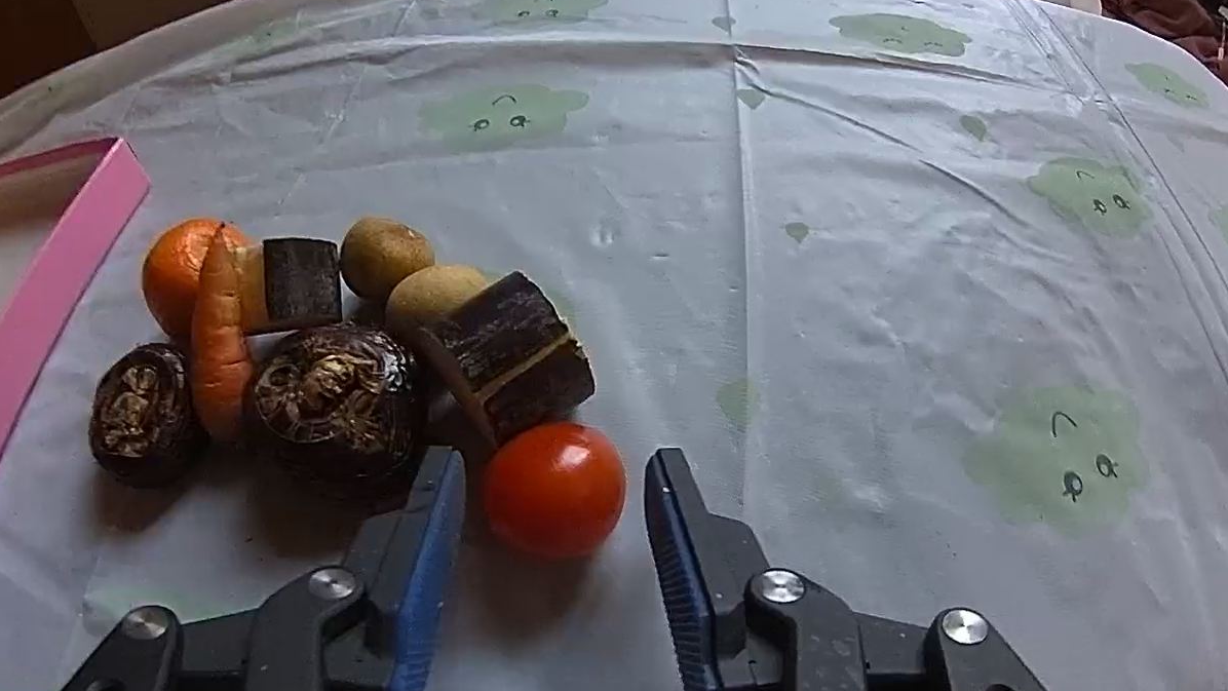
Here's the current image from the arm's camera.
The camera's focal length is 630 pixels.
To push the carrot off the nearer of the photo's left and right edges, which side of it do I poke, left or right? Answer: right
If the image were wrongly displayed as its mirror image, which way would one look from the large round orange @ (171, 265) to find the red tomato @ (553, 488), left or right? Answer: left
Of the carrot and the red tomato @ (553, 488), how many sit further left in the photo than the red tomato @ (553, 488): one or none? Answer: one
